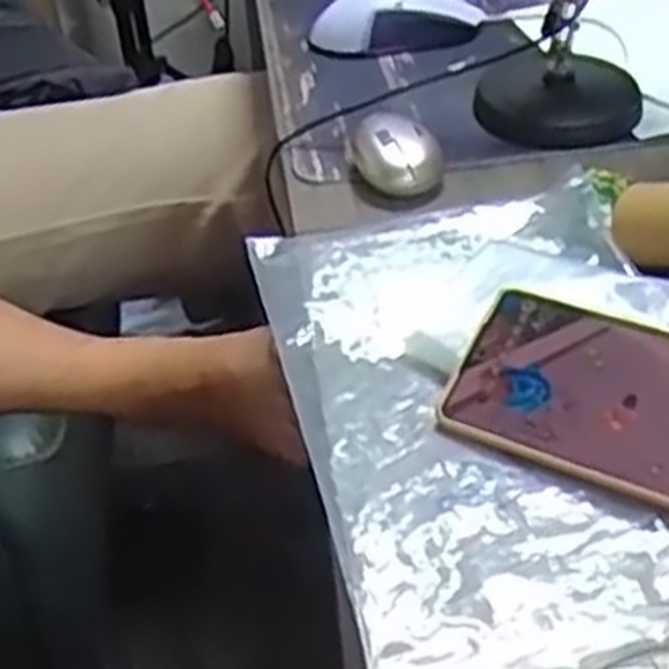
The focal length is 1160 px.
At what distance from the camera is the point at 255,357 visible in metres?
0.77

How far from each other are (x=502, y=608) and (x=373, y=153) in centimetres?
32.3

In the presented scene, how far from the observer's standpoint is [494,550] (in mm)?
464

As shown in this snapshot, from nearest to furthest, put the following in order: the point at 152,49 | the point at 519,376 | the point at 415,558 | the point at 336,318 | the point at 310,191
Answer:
the point at 415,558 < the point at 519,376 < the point at 336,318 < the point at 310,191 < the point at 152,49

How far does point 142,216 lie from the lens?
108.9 cm

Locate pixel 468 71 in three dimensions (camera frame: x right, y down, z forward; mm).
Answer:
(88, -174, 756)

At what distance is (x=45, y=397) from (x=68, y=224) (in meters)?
0.30

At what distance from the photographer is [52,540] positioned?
1071 millimetres

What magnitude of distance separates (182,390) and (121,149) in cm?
31.7

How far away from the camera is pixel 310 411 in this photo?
0.54m

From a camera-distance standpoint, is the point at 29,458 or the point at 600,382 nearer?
the point at 600,382

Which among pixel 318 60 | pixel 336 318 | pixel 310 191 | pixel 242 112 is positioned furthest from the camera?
pixel 242 112

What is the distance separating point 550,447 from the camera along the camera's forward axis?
49.3cm

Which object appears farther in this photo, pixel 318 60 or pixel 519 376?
pixel 318 60

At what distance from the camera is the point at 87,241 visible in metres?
1.11

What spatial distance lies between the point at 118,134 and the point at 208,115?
83mm

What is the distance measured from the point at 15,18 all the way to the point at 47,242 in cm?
47.0

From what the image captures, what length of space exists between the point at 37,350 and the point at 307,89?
0.26 metres

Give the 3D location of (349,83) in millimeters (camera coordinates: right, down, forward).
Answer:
(10, -179, 821)

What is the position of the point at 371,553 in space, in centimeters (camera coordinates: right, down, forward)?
(1.5, 8.8, 46.8)

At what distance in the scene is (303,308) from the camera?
595mm

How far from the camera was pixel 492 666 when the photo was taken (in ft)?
1.39

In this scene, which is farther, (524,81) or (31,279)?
(31,279)
